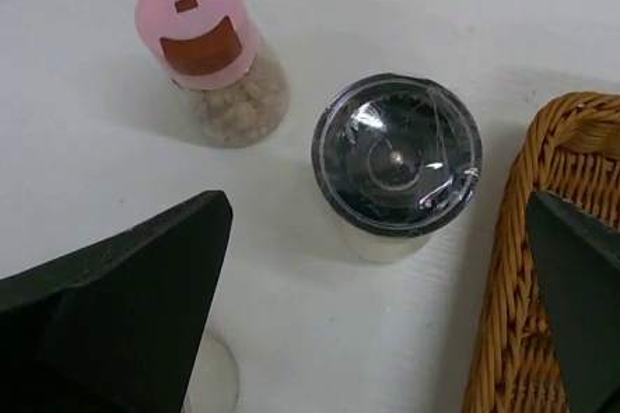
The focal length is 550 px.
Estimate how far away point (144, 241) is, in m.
0.10
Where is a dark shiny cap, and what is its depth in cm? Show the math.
Location: (395, 153)
Edges: (313, 144), (479, 168)
Size in the image = √((479 - 313)² + (168 - 144)²) = 168 px
Actual size ≈ 6.1 cm
Depth = focal length × actual size / size in the image = 550 × 6.1 / 168 = 20.0 cm
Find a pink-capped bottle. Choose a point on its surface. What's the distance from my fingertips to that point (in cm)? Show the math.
Where the fingertips would meet: pixel (375, 204), depth ≈ 14.9 cm
Pink-capped bottle: pixel (196, 27), depth ≈ 23.4 cm
Forward = object depth - fingertip depth = 23.4 - 14.9 = 8.5 cm
Right of the fingertips ≈ -7.9 cm
Down from the fingertips ≈ -6.7 cm
Total distance = √(forward² + right² + down²) = √(8.5² + (-7.9)² + (-6.7)²) = 13.4 cm
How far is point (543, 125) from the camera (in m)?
0.28
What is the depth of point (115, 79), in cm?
33.7
